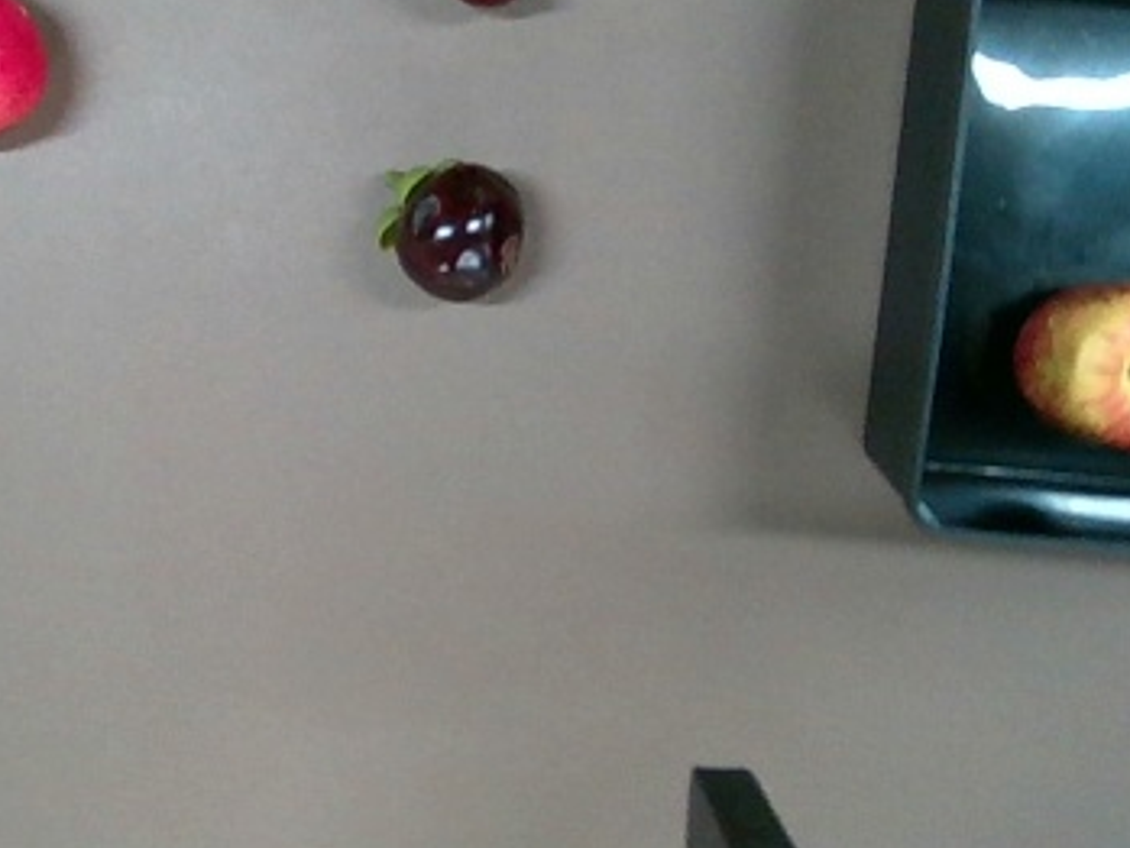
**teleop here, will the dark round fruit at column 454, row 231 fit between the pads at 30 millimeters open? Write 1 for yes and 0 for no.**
0

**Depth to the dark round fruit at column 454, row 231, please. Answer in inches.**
roughly 21.3 inches

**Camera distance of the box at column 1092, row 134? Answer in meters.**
roughly 0.559 meters

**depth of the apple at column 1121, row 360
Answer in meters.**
roughly 0.506 meters

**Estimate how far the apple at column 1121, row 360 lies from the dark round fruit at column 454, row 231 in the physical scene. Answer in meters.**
roughly 0.278 meters

